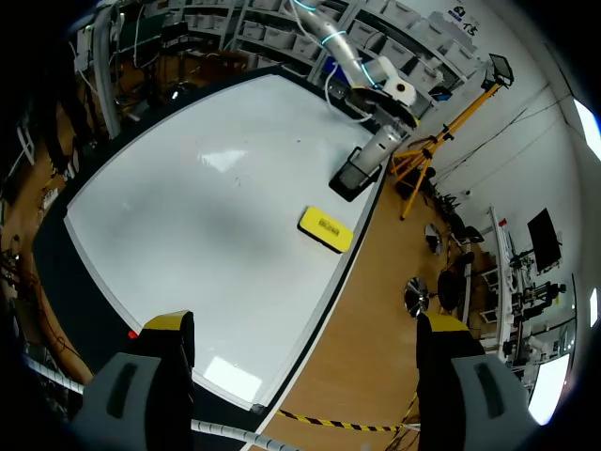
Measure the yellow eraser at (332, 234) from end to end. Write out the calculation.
Actual size ≈ 11.3 cm
Opposite edges: (302, 215), (350, 245)
Size in pixels = √((350 − 302)² + (245 − 215)²) = 57 px
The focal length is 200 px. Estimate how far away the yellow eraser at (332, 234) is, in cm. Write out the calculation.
Distance from the camera = focal length × actual size ÷ size in pixels = 200 × 11.3 ÷ 57 = 39.6 cm
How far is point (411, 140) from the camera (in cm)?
198.2
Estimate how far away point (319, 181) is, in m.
0.465
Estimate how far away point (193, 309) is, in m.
0.261
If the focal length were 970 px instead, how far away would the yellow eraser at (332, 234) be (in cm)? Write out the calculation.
Distance from the camera = focal length × actual size ÷ size in pixels = 970 × 11.3 ÷ 57 = 192.3 cm
